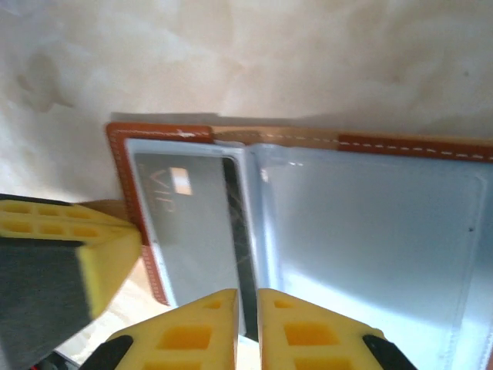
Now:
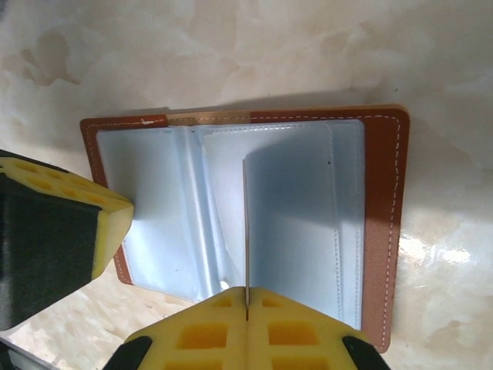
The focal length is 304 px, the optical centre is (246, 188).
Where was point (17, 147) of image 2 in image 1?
[33, 177]
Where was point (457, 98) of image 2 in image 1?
out of view
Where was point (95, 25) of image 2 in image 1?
[77, 38]
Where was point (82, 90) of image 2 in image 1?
[78, 113]
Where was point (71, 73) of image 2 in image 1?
[65, 96]
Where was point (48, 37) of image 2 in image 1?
[37, 59]
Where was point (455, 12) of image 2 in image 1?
out of view
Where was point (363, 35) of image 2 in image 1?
out of view
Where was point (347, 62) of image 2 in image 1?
[387, 42]
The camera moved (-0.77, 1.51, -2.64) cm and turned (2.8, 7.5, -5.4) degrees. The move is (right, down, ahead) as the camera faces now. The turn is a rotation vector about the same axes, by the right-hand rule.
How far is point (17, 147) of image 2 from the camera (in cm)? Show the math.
In image 1: (33, 177)
Lens distortion: small
Without the rotation = (33, 177) rotated by (-2.8, -7.5, 5.4) degrees = (-30, 167)
Parallax in x = -30 - 17 = -47 px
Pixels from centre = -30 - 246 = -276 px
Depth = (focal length * move right - pixels from centre * move ahead) / parallax = (304 * (-0.77) - (-276) * (-2.64)) / (-47) = (-234.08 - 728.64) / (-47) = -962.72 / (-47) = 20.5 cm
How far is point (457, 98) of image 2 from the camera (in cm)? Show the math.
In image 1: out of view, so can't triangulate
Estimated depth ≈ 9.8 cm
